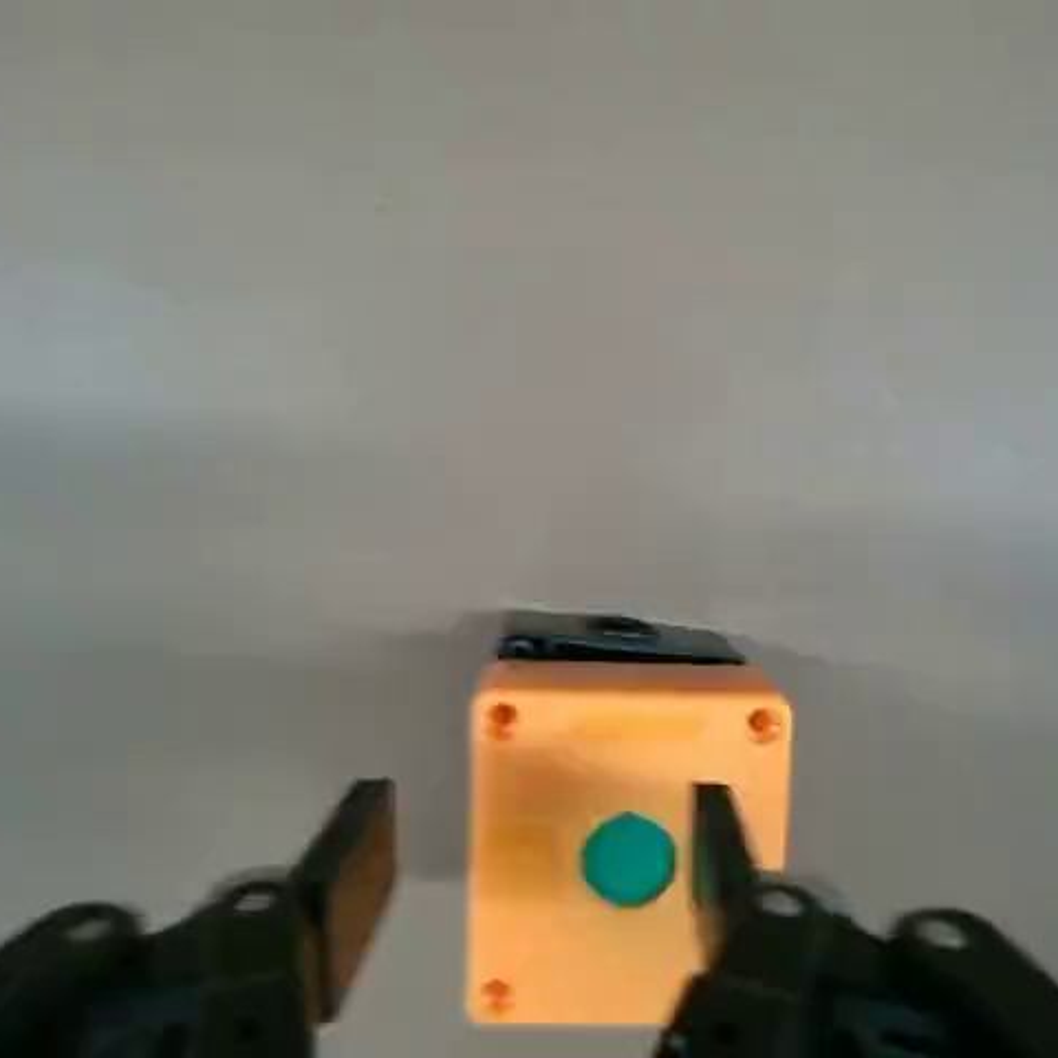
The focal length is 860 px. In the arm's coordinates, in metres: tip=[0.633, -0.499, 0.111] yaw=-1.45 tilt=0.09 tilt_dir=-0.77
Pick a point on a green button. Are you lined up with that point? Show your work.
Green button: at (627, 854)
Spot straight below the gripper: (544, 762)
Offset right in the picture ~ 0.018 m
Offset up in the picture ~ -0.020 m
Picture right, in the arm's axes = (cos(yaw), sin(yaw)) = (cos(-1.45), sin(-1.45)) = (0.121, -0.993)
Picture up, in the arm's axes = (-sin(yaw), cos(yaw)) = (0.993, 0.121)
Move = offset right * picture right + offset up * picture up = 0.018 * (0.121, -0.993) + (-0.020) * (0.993, 0.121) = (-0.018, -0.020) m
Target = tip + move = (0.633, -0.499) + (-0.018, -0.020) = (0.615, -0.519) m
Length of the move = sqrt((-0.018)**2 + (-0.020)**2) = 0.027 m
Lined up (within 0.02 m)? 0.027 >= 0.02, so no
